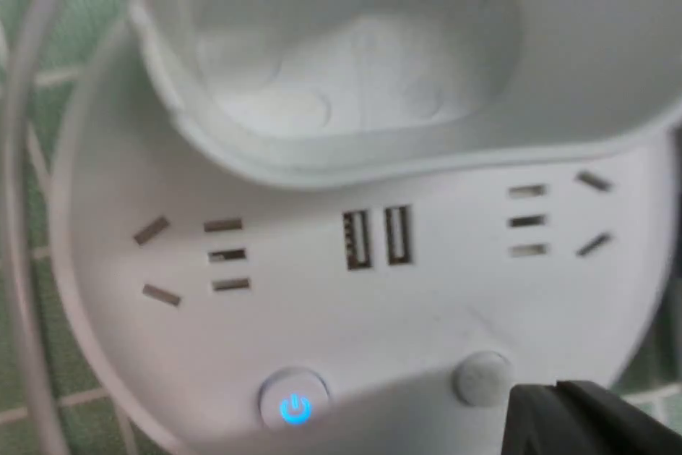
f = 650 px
If the power button @ [293, 395] were shoved sideways into the plain grey button @ [482, 380], which side of the power button @ [293, 395] would take the hit, left or right, as the camera sees it?
=> Right.
For the plain grey button @ [482, 380] to be kept by the crop, which half of the frame should be trimmed off, right or left?
=> Left.
